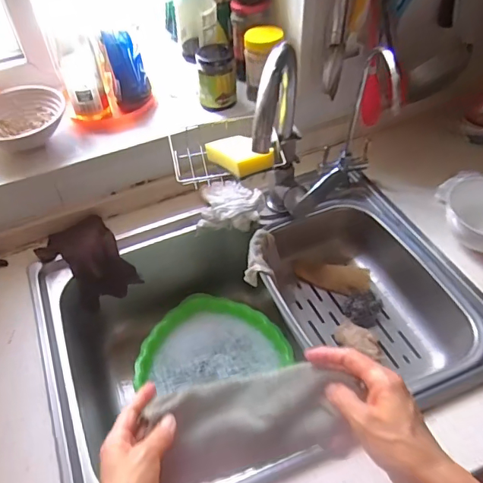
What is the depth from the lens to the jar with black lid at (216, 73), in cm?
79.7
